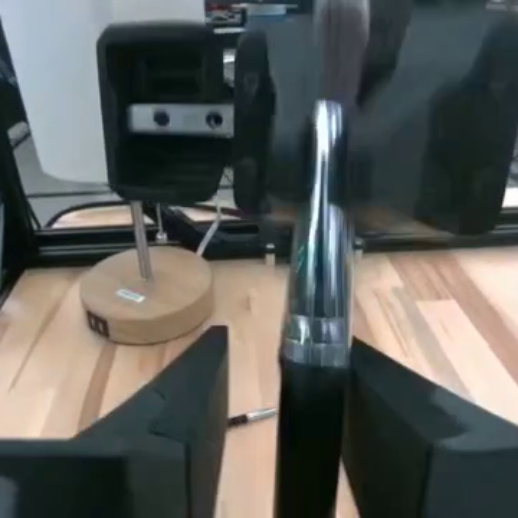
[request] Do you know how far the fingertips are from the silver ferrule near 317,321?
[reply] around 29 mm
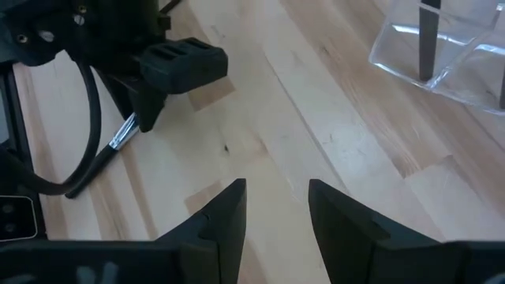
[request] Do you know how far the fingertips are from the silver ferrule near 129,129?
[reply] around 206 mm
